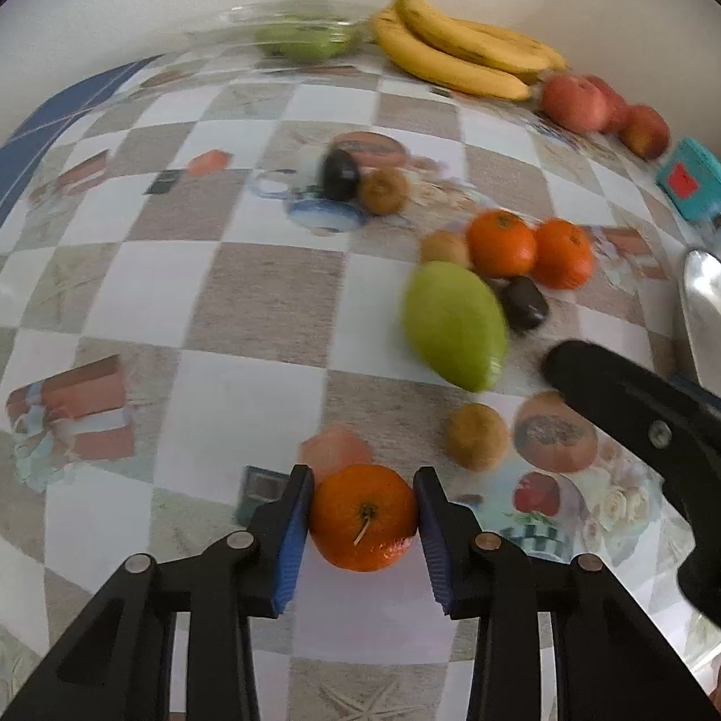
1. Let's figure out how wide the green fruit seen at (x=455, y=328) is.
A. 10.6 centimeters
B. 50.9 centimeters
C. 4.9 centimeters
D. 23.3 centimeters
C
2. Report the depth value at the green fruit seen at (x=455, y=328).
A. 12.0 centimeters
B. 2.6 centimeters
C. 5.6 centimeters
A
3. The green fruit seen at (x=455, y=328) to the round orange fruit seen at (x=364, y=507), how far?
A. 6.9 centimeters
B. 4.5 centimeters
A
